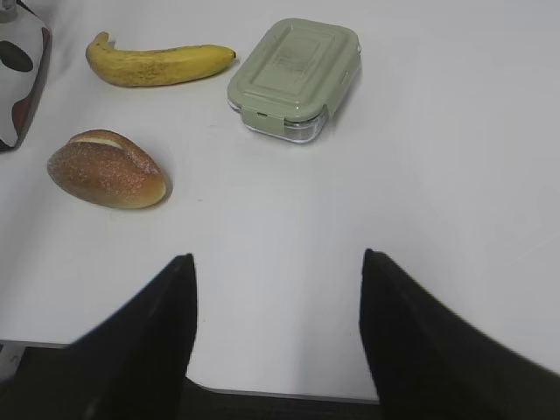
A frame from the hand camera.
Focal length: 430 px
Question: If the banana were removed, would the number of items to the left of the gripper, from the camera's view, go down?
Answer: yes

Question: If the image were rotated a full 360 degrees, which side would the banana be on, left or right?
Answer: left

